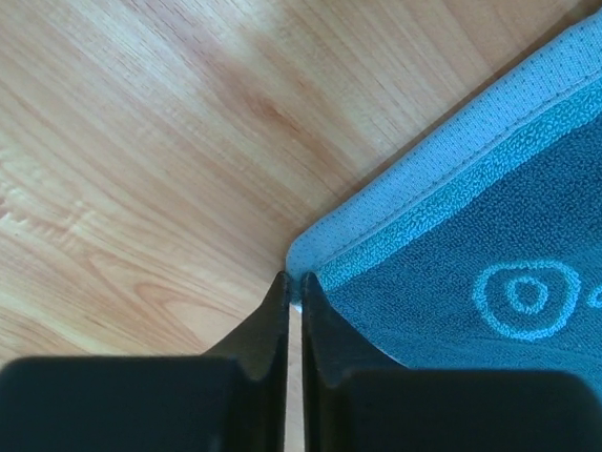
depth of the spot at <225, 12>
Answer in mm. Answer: 99 mm.
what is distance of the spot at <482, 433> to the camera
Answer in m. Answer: 0.03 m.
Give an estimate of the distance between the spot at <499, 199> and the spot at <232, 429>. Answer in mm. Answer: 116 mm.
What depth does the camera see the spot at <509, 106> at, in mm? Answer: 111 mm.
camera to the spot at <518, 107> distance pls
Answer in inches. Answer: 4 in.
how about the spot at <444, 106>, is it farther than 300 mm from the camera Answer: No.
